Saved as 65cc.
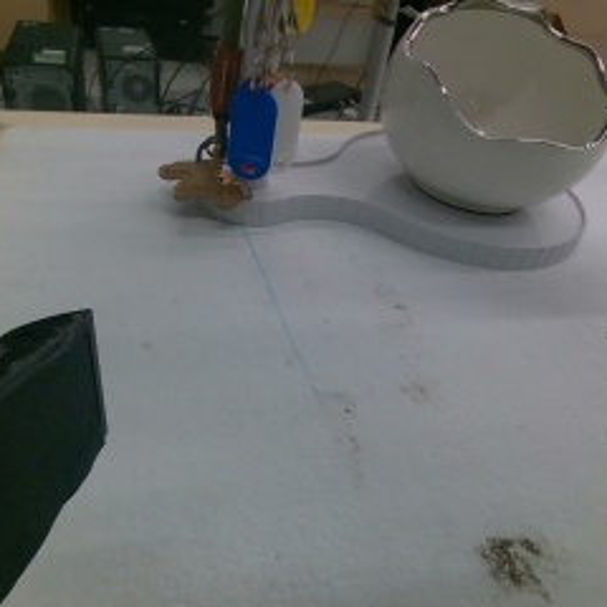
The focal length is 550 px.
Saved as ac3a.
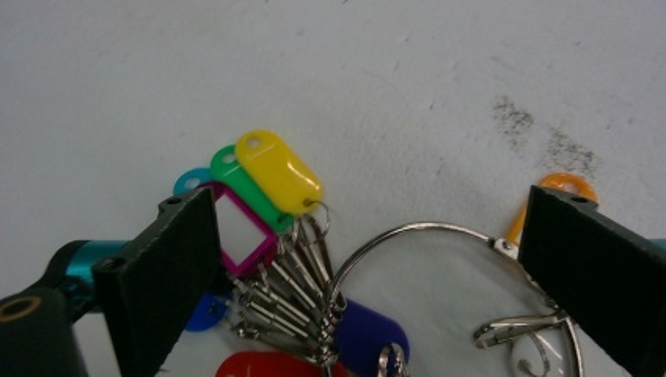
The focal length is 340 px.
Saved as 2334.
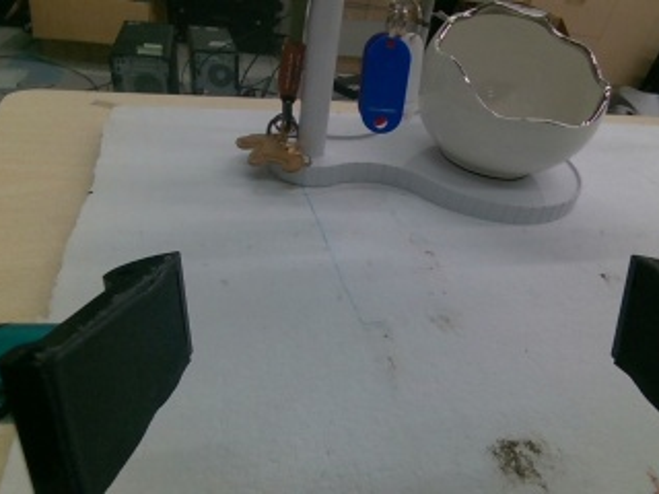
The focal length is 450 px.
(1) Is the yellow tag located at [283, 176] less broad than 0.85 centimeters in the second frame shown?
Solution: No.
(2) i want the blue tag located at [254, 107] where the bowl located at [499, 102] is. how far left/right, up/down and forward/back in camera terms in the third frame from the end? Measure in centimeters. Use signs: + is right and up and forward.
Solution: 16, 4, 10
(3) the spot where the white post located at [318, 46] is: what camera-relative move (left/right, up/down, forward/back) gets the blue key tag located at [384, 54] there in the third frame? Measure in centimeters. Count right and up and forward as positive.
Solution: -4, 1, 2
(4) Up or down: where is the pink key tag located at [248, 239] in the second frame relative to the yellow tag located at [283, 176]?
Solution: down
